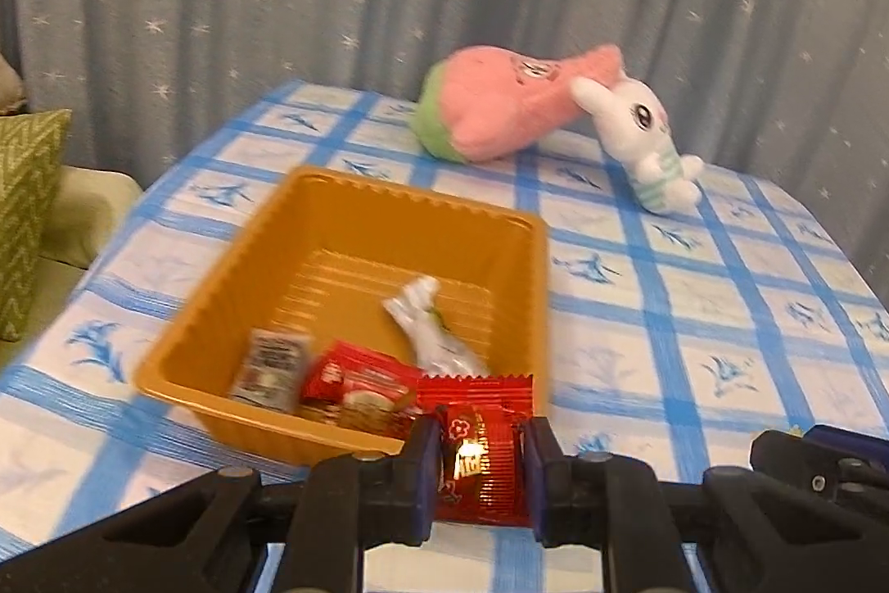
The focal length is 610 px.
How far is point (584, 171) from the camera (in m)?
0.77
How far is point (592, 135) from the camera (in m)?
0.89
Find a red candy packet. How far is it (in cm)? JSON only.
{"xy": [480, 488], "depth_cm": 13.9}
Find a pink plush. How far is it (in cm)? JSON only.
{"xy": [494, 101], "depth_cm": 64.0}
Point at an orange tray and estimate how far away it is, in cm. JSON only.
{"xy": [317, 263], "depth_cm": 49.1}
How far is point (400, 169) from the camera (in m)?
0.67
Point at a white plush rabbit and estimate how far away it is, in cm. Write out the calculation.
Position in the image: (630, 119)
Opposite edges: (609, 87), (688, 208)
Size in pixels = √((688 − 609)² + (208 − 87)²) = 145 px
Actual size ≈ 16.3 cm
Distance = focal length × actual size ÷ size in pixels = 610 × 16.3 ÷ 145 = 68.6 cm
